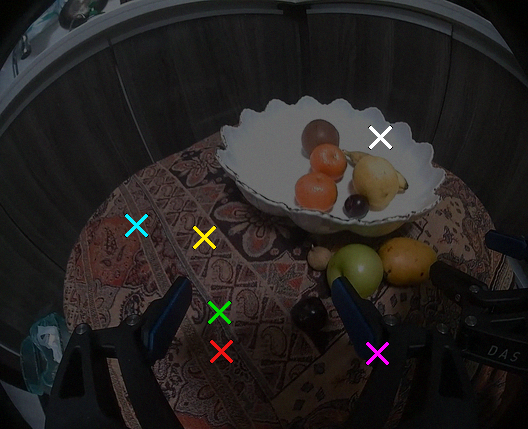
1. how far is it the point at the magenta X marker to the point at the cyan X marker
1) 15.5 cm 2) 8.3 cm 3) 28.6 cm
3
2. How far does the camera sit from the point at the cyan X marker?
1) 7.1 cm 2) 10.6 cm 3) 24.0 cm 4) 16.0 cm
3
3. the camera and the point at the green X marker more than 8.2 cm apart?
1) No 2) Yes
2
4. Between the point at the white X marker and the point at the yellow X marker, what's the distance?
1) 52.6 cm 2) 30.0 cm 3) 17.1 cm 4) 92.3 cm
2
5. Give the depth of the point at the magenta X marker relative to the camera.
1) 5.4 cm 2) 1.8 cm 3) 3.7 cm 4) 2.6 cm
1
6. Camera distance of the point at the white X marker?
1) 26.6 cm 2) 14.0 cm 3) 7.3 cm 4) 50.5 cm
1
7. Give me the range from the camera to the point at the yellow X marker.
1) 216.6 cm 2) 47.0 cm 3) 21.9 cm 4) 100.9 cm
3
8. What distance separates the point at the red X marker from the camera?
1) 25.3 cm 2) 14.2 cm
2
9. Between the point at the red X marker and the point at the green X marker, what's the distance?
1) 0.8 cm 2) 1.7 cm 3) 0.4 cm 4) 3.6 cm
4
